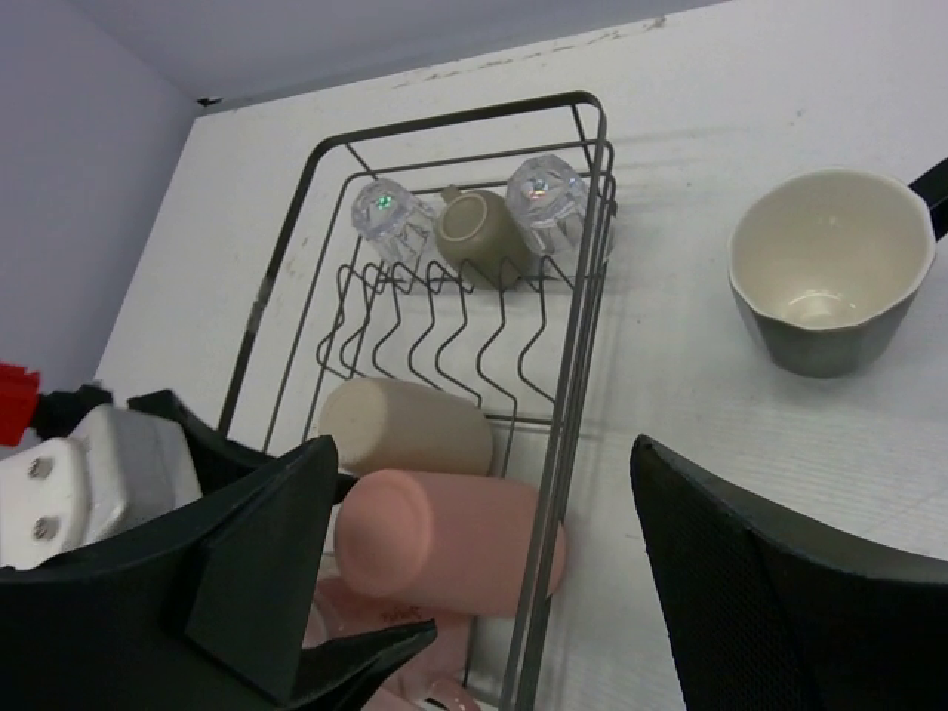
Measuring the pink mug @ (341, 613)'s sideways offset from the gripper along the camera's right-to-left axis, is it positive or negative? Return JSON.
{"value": "positive"}
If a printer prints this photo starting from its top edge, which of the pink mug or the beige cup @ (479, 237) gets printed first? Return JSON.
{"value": "the beige cup"}
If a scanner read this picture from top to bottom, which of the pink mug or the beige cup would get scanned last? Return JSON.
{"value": "the pink mug"}
